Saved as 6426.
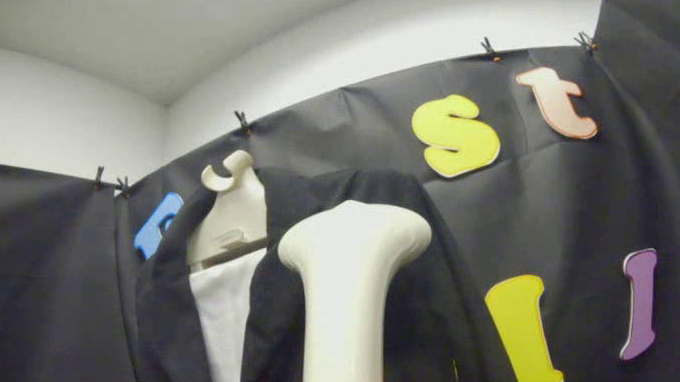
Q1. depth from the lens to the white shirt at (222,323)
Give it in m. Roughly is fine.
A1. 0.28

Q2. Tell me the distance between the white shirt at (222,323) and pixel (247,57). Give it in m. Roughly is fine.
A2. 1.76

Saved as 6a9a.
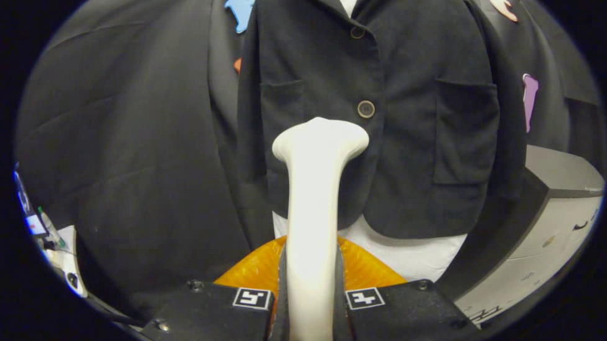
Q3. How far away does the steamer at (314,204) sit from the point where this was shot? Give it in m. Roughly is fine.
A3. 0.12

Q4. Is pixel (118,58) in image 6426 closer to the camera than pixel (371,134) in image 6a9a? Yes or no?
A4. No

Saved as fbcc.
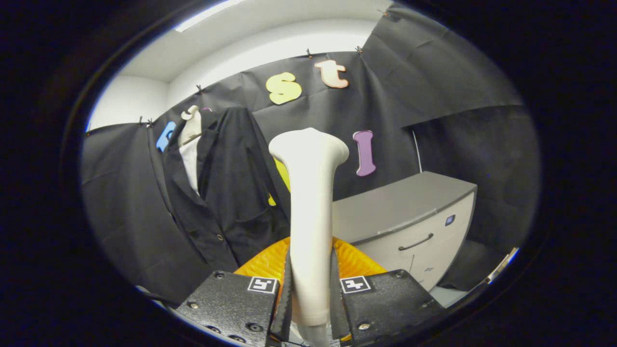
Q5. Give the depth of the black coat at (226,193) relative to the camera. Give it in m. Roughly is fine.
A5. 0.38

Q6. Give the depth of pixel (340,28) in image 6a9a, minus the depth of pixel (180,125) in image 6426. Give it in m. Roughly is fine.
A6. -1.47

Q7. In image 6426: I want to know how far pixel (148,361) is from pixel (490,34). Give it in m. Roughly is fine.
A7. 1.25

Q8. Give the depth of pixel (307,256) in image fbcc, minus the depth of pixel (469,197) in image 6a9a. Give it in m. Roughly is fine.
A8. -0.10

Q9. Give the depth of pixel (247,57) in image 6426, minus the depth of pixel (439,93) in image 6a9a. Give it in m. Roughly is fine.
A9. 1.45

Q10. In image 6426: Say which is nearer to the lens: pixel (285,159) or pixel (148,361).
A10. pixel (148,361)

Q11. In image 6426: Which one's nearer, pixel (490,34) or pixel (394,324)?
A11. pixel (394,324)

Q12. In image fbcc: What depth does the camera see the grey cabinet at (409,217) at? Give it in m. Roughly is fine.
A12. 0.32

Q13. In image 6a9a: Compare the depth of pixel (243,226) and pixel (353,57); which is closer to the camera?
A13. pixel (353,57)

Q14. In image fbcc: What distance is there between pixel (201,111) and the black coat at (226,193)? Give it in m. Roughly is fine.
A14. 0.34

